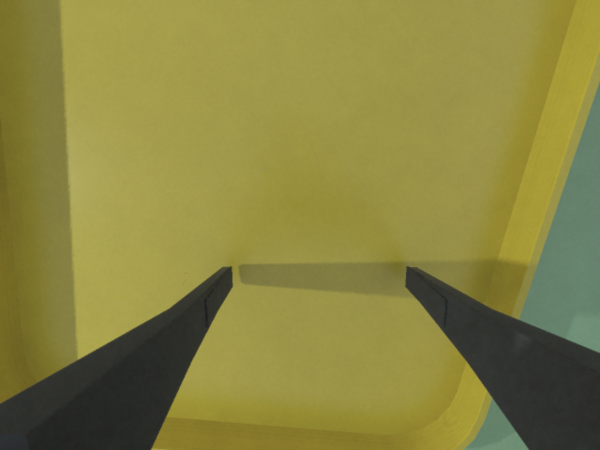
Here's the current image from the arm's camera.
Of the spot at [312, 370] and the tray at [284, 197], the one with the larger depth is the spot at [312, 370].
Relative to the camera, the spot at [50, 134] sits at a depth of 13.8cm.
The camera sees the spot at [476, 296] at a depth of 16.4cm.
As the crow flies, the spot at [313, 332] to the tray at [284, 197] is 8.1cm.
The depth of the spot at [313, 332] is 16.7cm.
From where the picture was taken, the spot at [244, 70] is about 13.4cm away.
